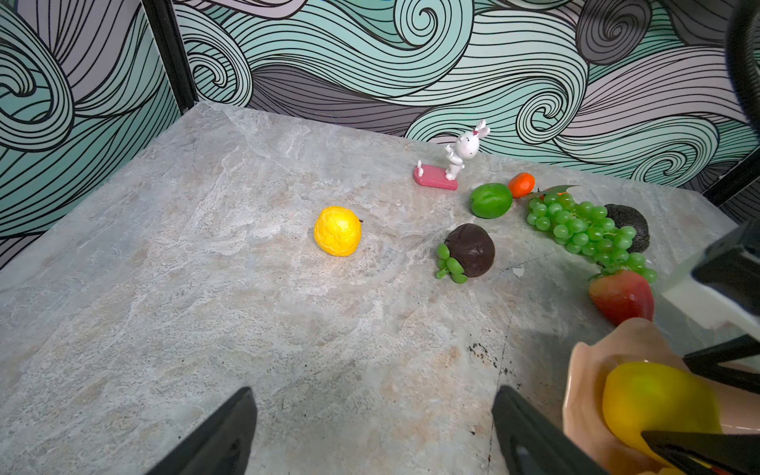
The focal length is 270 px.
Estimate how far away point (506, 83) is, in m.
0.518
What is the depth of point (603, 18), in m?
0.447
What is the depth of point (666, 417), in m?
0.187
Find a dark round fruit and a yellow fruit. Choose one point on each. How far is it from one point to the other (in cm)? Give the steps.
Dark round fruit: pixel (468, 250), depth ≈ 30.0 cm
Yellow fruit: pixel (337, 230), depth ≈ 29.6 cm
Difference in the image plane ≈ 14.9 cm
Depth difference = 30.0 − 29.6 = 0.4 cm
Distance = √(difference in the image plane² + depth difference²) = √(14.9² + 0.4²) = 14.9 cm
